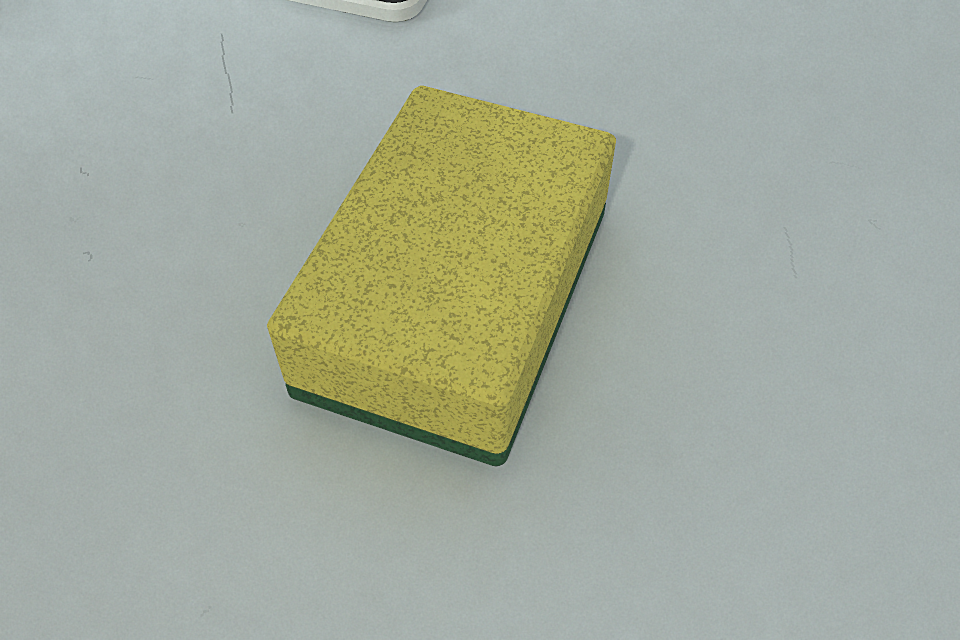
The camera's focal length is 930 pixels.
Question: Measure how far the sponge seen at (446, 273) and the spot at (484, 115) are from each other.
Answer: roughly 2 in

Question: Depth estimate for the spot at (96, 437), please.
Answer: roughly 10 in

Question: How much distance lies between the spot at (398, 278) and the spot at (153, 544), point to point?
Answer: roughly 3 in

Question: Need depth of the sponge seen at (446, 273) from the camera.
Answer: roughly 9 in

